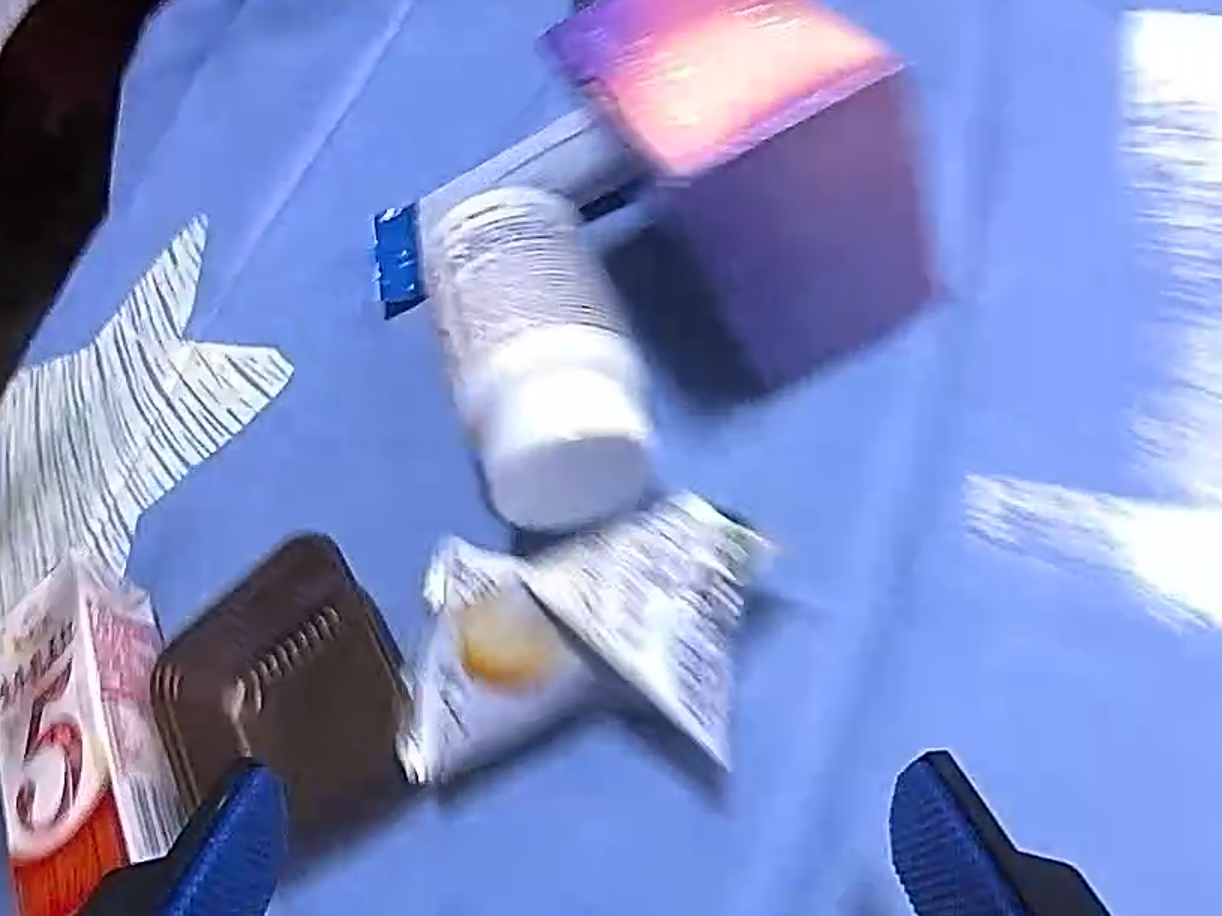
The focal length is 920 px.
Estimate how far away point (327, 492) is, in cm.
26.8
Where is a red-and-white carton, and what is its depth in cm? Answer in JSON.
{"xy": [75, 736], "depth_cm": 22.2}
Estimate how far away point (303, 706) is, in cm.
20.8
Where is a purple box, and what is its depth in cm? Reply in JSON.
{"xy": [735, 146], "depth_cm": 15.7}
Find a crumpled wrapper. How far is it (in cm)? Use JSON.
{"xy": [585, 625], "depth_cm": 18.7}
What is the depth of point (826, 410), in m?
0.215
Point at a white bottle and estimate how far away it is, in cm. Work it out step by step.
Pixel: (540, 341)
Edge pixels: (453, 388), (628, 327)
Size in the image = sqrt((628 - 453)**2 + (388 - 327)**2) = 185 px
Actual size ~ 4.2 cm
Distance from the camera = focal length * actual size / size in the image = 920 * 4.2 / 185 = 20.9 cm
